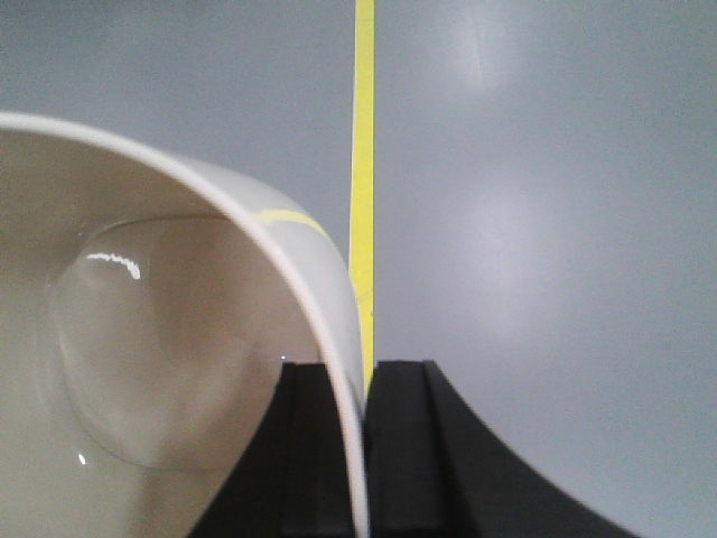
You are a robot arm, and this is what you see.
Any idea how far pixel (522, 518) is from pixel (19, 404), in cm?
~17.5 cm
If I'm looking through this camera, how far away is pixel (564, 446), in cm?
~116.7 cm
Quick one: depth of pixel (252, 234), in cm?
~9.5 cm
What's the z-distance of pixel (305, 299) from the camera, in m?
~0.094 m
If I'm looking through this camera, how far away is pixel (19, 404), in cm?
~18.2 cm
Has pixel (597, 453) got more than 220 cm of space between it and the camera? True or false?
False
